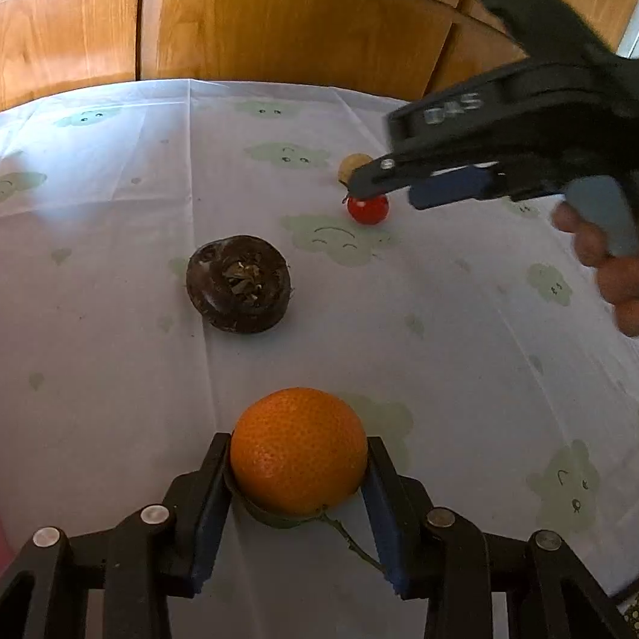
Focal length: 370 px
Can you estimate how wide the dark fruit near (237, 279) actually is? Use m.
approximately 0.042 m

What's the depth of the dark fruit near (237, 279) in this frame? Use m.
approximately 0.140 m

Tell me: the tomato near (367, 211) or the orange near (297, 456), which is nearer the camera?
the orange

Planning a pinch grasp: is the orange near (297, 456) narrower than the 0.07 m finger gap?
yep

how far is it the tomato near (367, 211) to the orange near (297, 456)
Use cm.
approximately 16.4 cm

